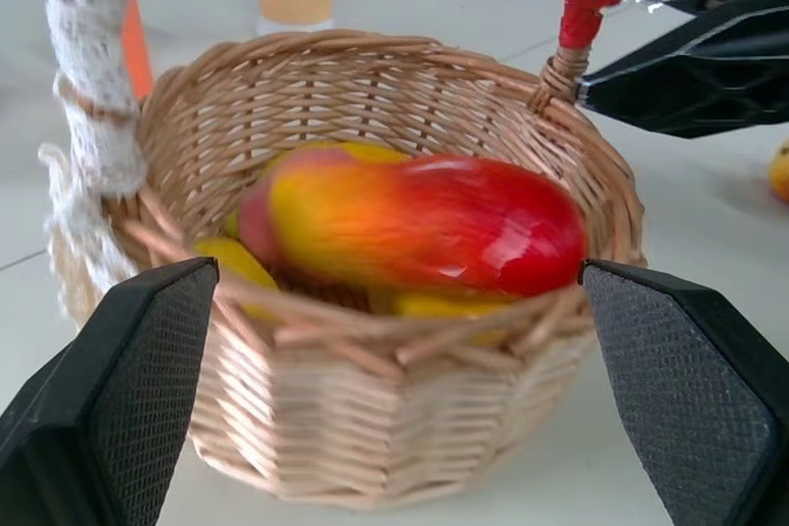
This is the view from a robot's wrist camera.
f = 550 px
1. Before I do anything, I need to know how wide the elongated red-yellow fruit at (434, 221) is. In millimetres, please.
About 45 mm
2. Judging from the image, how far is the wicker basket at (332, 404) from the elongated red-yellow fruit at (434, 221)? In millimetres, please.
About 68 mm
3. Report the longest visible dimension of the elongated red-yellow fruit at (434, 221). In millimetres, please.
About 132 mm
